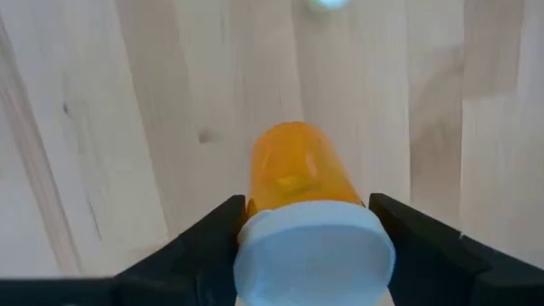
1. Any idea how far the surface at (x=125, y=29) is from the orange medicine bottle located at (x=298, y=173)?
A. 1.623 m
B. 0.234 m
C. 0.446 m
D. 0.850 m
B
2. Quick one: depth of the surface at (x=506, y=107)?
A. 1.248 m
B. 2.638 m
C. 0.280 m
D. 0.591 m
C
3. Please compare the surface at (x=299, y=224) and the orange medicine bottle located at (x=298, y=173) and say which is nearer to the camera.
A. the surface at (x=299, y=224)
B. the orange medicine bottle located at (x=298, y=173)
A
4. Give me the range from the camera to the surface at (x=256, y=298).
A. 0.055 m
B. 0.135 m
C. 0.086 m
C
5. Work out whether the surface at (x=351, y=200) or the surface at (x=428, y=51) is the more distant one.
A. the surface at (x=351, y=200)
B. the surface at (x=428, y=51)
B
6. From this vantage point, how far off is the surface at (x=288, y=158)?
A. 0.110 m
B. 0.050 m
A
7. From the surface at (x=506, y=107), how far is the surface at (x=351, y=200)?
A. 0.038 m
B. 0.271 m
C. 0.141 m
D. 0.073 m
B
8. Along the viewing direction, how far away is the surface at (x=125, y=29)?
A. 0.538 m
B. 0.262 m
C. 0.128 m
B
